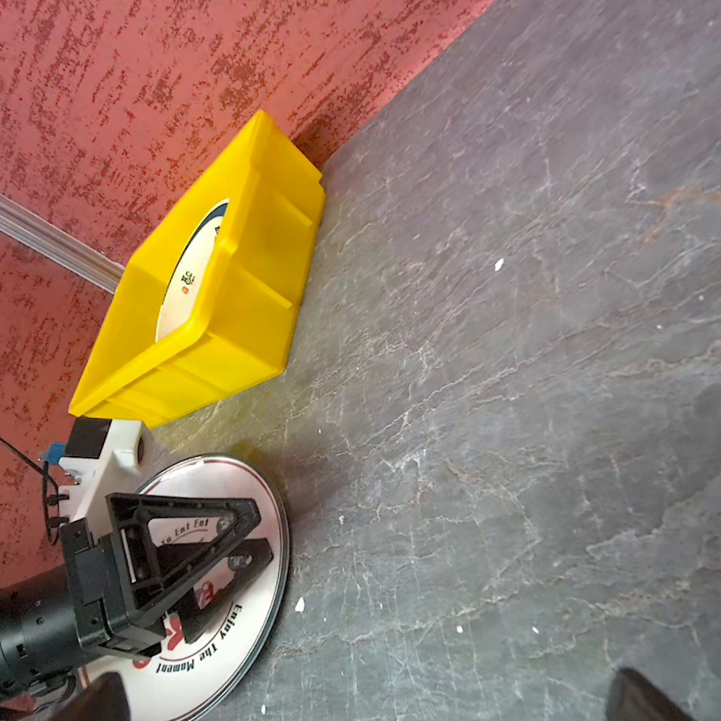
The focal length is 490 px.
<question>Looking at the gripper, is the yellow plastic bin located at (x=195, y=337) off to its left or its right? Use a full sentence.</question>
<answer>The side of the gripper that the yellow plastic bin located at (x=195, y=337) is on is the left.</answer>
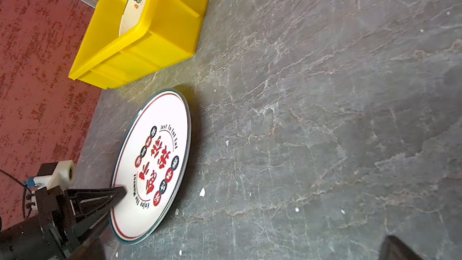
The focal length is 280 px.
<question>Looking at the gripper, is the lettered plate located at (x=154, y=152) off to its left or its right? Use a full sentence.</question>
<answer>The side of the gripper that the lettered plate located at (x=154, y=152) is on is the left.</answer>
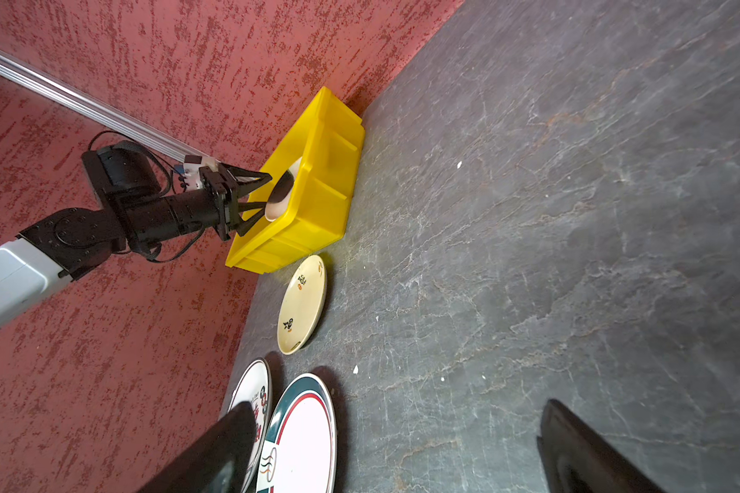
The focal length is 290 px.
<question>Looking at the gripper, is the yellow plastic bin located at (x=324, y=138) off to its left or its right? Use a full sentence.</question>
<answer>The side of the gripper that the yellow plastic bin located at (x=324, y=138) is on is the left.</answer>
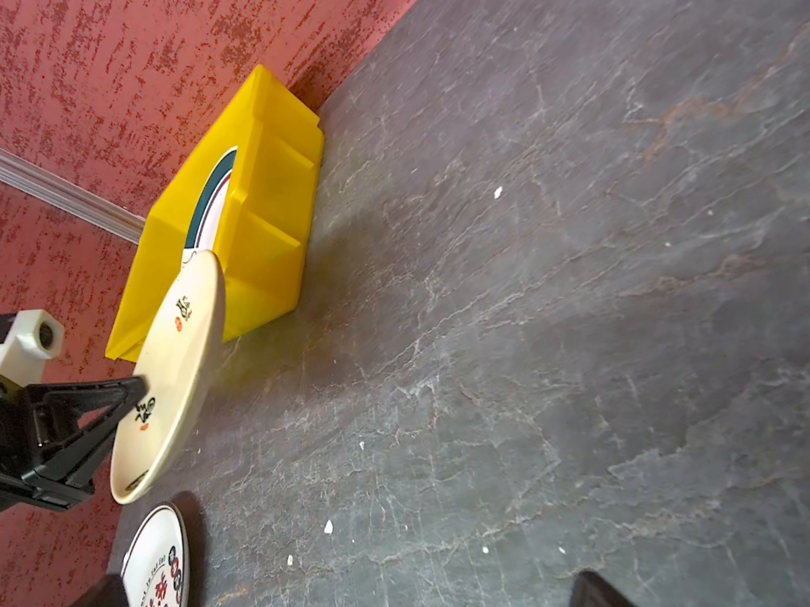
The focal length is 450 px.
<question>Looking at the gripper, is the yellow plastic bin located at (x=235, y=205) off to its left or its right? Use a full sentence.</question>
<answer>The side of the gripper that the yellow plastic bin located at (x=235, y=205) is on is the left.</answer>
